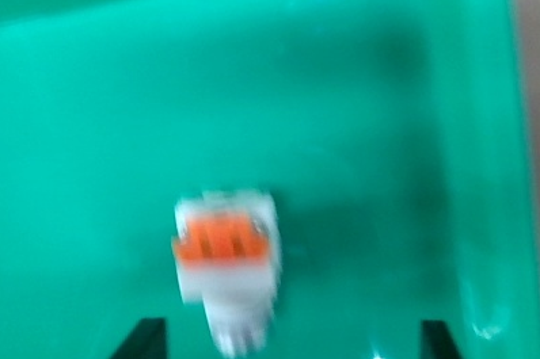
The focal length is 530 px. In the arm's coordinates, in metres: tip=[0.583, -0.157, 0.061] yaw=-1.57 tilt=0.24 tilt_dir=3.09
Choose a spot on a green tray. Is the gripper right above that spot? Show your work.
Green tray: pixel (53, 81)
Spot straight below the gripper: (305, 230)
Error right in the picture ≈ -0.099 m
Error up in the picture ≈ 0.068 m
Picture right, in the arm's axes = (cos(yaw), sin(yaw)) = (cos(-1.57), sin(-1.57)) = (0.001, -1.000)
Picture up, in the arm's axes = (-sin(yaw), cos(yaw)) = (1.000, 0.001)
Move = error right × picture right + error up × picture up = -0.099 × (0.001, -1.000) + 0.068 × (1.000, 0.001) = (0.068, 0.099) m
New position = tip + move = (0.583, -0.157) + (0.068, 0.099) = (0.651, -0.058) m
Length of the move = √(0.068² + 0.099²) = 0.120 m
Lined up (within 0.02 m)? 0.120 ≥ 0.02, so no
